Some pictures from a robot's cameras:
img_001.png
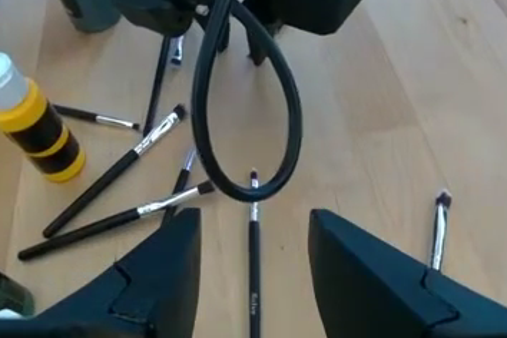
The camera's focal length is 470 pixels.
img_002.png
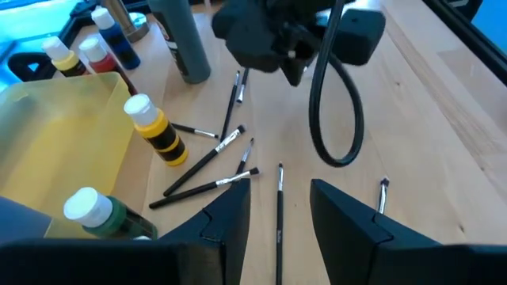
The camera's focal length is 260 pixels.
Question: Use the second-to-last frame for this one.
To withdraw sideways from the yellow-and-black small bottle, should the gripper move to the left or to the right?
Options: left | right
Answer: right

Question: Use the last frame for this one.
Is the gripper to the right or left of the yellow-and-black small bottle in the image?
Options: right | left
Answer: right

